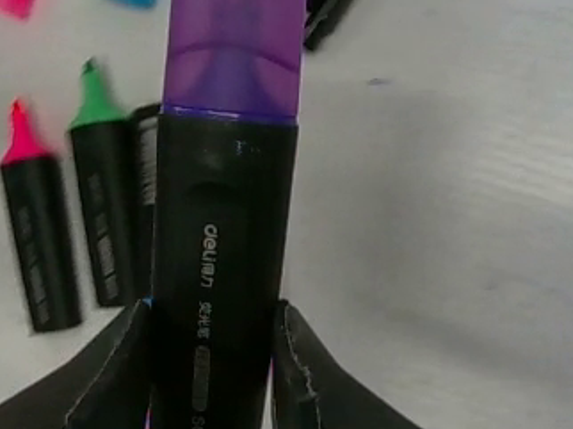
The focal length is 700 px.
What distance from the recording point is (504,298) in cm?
22.8

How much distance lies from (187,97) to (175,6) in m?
0.018

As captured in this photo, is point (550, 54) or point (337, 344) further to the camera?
point (337, 344)

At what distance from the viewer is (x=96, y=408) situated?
8.9cm

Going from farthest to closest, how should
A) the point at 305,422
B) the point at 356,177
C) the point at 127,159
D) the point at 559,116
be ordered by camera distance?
the point at 127,159
the point at 356,177
the point at 559,116
the point at 305,422

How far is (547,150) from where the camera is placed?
224 millimetres

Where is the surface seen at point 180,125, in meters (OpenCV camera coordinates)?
(-0.020, -0.017, 0.132)

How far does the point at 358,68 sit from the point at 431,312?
0.287ft

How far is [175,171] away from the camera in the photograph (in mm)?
134

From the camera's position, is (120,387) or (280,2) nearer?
(120,387)

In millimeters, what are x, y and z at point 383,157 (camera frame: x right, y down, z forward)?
(33, -19, 243)

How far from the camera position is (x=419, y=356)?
0.237 metres

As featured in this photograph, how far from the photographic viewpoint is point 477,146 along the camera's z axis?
232 millimetres

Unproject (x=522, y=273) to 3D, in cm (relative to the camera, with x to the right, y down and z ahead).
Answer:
(7.5, 1.9, 22.6)

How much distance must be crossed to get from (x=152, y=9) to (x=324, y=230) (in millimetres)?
114

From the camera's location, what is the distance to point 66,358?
0.292m

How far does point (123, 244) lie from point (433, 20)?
138mm

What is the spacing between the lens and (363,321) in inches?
9.62

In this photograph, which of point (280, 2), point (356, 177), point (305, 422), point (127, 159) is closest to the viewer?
point (305, 422)

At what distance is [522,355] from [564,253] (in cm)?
3.5

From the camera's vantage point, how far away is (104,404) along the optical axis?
92 millimetres

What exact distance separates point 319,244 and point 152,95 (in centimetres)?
9.2

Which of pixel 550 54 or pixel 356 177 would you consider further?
pixel 356 177
